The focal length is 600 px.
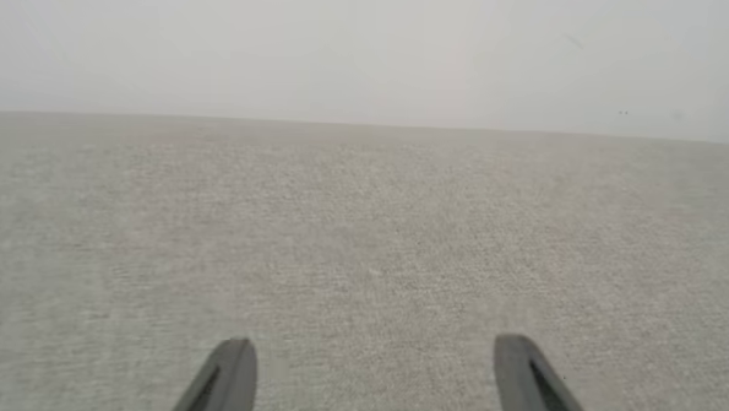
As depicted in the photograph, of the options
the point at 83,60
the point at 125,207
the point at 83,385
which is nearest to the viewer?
the point at 83,385

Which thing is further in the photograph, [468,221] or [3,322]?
[468,221]

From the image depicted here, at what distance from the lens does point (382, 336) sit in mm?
198

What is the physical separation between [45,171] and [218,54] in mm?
269

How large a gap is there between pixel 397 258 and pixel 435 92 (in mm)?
376

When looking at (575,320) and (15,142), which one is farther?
(15,142)

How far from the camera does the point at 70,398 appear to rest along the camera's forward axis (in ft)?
0.546

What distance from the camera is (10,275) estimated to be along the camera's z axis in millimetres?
209

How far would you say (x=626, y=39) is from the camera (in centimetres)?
60.6

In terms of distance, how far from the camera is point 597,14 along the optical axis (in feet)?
1.913

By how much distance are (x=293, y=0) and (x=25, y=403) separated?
1.353ft

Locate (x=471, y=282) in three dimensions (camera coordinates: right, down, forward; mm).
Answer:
(41, 30, 227)

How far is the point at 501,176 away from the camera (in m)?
0.315

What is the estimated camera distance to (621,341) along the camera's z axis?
20.9cm

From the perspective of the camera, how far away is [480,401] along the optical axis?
0.584 feet

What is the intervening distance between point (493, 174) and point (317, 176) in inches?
3.70

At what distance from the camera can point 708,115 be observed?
686 mm

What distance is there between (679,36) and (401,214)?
501 millimetres

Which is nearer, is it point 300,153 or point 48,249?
point 48,249

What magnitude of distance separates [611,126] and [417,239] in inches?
19.46

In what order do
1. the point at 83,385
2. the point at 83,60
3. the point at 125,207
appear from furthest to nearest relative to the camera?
the point at 83,60, the point at 125,207, the point at 83,385

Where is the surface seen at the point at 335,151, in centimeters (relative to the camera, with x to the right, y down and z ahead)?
(-1.5, -2.8, 31.9)

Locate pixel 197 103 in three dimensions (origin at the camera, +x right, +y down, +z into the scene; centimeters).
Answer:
(-14.2, -8.6, 53.1)
